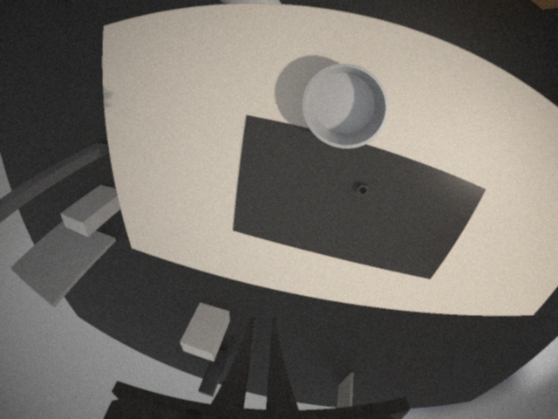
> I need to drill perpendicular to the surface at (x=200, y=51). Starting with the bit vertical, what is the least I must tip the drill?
approximately 0 degrees
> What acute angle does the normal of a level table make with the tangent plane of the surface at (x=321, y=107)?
approximately 90 degrees
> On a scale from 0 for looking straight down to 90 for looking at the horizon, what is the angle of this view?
approximately 33 degrees
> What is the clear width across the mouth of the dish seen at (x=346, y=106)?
approximately 11 centimeters
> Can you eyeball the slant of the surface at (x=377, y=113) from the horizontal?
approximately 79 degrees
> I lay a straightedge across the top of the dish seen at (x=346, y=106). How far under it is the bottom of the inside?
approximately 4 centimeters
